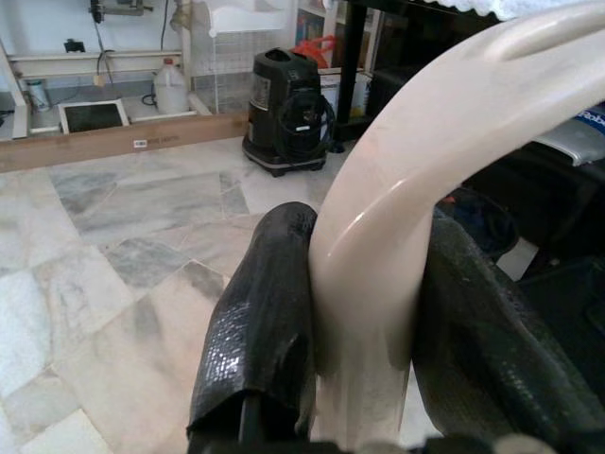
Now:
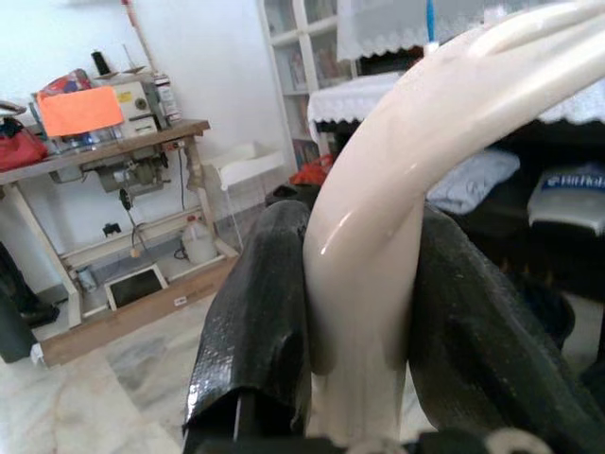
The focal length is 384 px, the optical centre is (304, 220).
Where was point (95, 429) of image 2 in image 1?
[30, 239]
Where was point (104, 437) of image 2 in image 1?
[39, 247]
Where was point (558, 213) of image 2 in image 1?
[547, 140]
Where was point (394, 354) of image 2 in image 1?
on the gripper
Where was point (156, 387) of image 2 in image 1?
[100, 216]
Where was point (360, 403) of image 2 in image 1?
moved
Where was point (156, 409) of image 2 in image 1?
[97, 235]
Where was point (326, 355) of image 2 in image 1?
on the gripper
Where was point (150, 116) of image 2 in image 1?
out of view
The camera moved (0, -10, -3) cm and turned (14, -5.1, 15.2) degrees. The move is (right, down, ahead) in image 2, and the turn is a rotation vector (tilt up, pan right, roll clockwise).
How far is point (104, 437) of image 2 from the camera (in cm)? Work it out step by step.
Match in image 1: (39, 247)
Lens distortion: small
With the camera's turn undone = (39, 247) rotated by (-14, 5.1, -15.2) degrees = (99, 406)
Parallax in y = 406 - 437 = -31 px
Pixels from centre = 406 - 220 = 186 px
Depth = (focal length * move down - pixels from centre * move ahead) / parallax = (384 * (-10) - 186 * (-3)) / (-31) = (-3840 - (-558)) / (-31) = -3282 / (-31) = 105.9 cm
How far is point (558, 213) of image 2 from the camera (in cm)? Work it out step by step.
Match in image 1: (547, 140)
Lens distortion: small
With the camera's turn undone = (547, 140) rotated by (-14, 5.1, -15.2) degrees = (568, 166)
Parallax in y = 166 - 213 = -47 px
Pixels from centre = 166 - 220 = -54 px
Depth = (focal length * move down - pixels from centre * move ahead) / parallax = (384 * (-10) - (-54) * (-3)) / (-47) = (-3840 - 162) / (-47) = -4002 / (-47) = 85.1 cm
